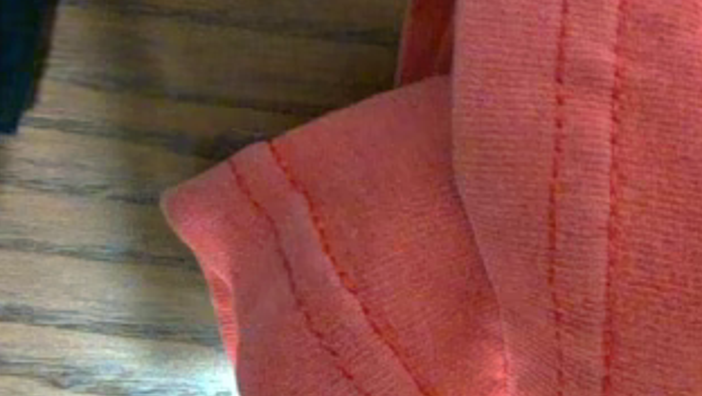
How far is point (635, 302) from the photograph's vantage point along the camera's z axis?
79mm

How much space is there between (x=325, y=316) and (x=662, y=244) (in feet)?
0.132

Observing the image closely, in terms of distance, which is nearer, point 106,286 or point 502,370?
point 502,370

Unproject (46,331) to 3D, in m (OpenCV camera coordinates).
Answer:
(-0.050, 0.022, 0.129)

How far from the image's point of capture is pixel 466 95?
0.273 ft

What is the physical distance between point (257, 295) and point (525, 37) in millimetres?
45

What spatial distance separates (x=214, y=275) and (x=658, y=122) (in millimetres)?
62

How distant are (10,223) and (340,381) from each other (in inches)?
2.68

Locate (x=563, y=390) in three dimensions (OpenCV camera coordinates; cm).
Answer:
(2.5, 2.3, 8.3)

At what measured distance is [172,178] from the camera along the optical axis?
12.3 cm

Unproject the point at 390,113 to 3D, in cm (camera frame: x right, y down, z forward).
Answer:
(0.5, -1.1, 9.6)

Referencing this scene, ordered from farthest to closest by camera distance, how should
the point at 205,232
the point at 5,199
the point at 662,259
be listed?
1. the point at 5,199
2. the point at 205,232
3. the point at 662,259

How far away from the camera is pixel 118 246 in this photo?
0.126m

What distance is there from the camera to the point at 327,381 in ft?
0.281

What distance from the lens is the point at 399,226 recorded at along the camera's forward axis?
89 mm

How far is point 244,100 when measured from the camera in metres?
0.120

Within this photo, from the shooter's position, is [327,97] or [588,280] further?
[327,97]

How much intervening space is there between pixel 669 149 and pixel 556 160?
1.3cm

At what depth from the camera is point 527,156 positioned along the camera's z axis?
3.20 inches

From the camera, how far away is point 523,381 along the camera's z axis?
3.36 inches

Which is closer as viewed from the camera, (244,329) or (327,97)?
(244,329)

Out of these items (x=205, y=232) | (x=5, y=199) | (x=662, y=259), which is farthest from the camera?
(x=5, y=199)
